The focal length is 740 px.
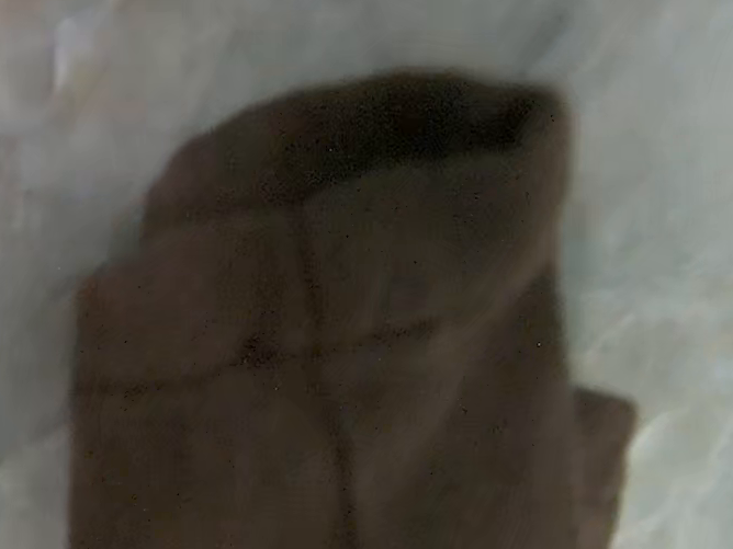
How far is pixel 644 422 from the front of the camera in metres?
0.149

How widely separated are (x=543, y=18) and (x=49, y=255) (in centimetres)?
7.5

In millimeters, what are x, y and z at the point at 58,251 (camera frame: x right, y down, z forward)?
(-36, -3, 82)

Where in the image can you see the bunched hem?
(334, 362)

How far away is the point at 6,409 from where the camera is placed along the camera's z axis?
81mm

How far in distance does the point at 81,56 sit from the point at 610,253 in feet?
0.290

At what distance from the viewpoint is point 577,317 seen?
0.441 feet

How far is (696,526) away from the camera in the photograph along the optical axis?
163 millimetres

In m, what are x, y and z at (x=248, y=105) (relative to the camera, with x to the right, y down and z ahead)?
(-0.015, -0.019, 0.094)

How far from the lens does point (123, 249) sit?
87 millimetres

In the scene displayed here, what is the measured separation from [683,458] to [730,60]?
62 mm

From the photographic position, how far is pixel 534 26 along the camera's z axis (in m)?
0.119

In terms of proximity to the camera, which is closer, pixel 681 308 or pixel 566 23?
pixel 566 23

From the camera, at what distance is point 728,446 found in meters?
0.164

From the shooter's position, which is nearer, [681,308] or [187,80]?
[187,80]

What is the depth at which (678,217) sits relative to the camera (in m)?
0.143
